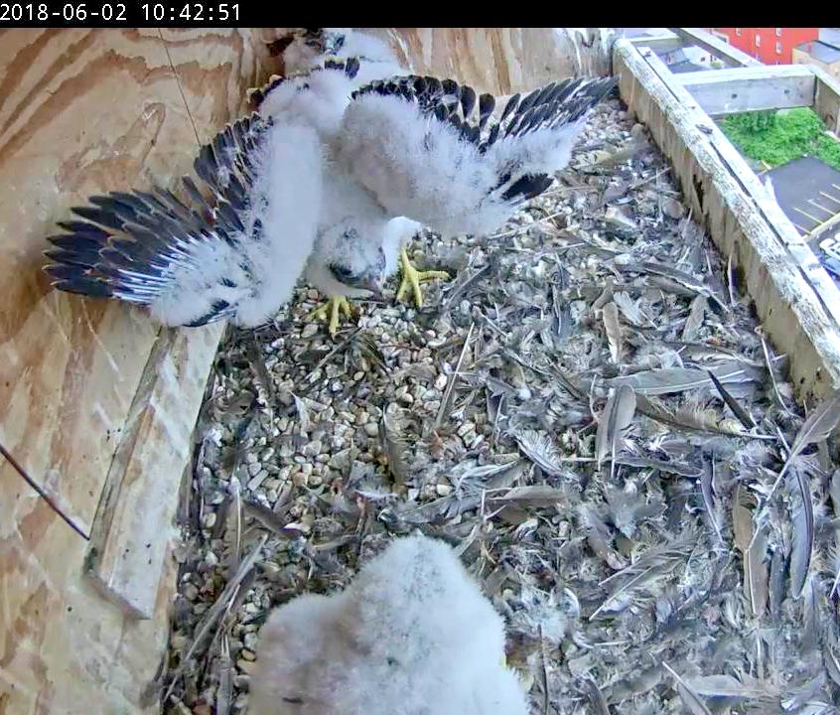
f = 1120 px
**Question:** Say the depth of the weathered wood plank at (150, 471). Give it in feet. A rough figure will do. Number only.
**Answer:** 4

**Question:** narrower than 0.6 feet, the weathered wood plank at (150, 471)? (yes/no)
**Answer:** yes

